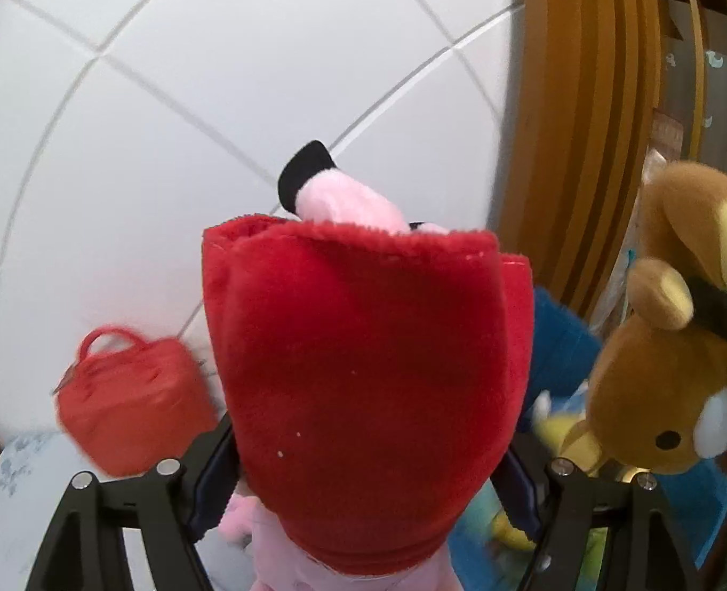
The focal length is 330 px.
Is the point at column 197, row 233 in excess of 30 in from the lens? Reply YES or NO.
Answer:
NO.
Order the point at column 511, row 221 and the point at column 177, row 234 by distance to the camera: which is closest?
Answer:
The point at column 177, row 234.
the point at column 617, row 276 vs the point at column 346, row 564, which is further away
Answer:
The point at column 617, row 276.
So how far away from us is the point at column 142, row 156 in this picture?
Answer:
14.5 in.
